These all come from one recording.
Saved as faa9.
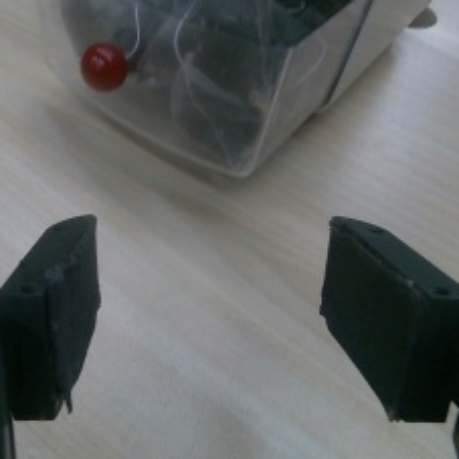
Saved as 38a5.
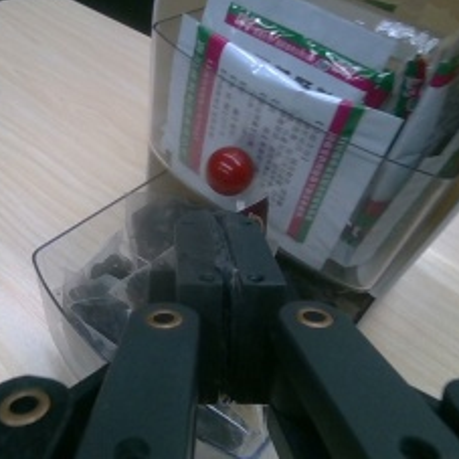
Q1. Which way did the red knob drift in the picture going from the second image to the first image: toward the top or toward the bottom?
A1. toward the top

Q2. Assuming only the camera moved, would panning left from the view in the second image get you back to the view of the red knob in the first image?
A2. no

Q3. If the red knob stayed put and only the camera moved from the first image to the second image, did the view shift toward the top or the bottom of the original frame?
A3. the top

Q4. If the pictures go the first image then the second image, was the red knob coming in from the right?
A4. no

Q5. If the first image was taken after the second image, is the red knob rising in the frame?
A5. yes

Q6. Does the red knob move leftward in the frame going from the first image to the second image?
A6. no

